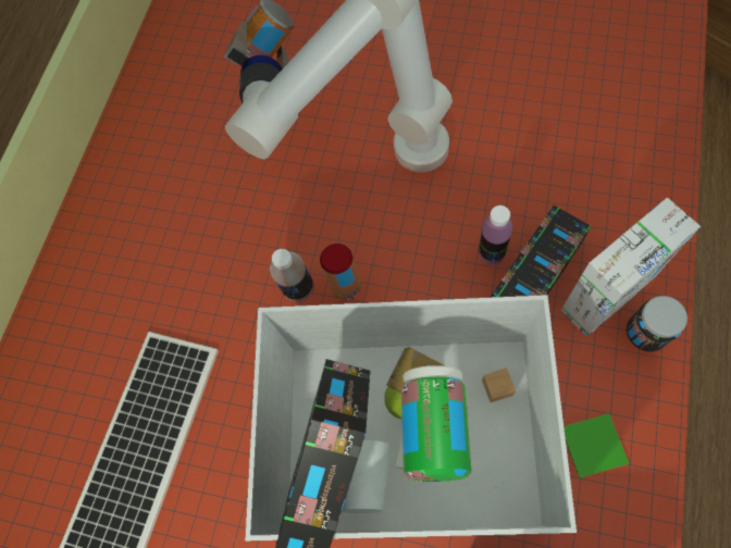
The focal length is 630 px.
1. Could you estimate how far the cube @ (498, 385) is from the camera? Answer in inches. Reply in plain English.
Depth: 39.0 in.
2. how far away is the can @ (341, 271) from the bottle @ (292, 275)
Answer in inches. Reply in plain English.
About 3.5 in, straight-line.
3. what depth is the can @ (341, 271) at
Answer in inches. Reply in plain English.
It's roughly 39.0 in from the lens.
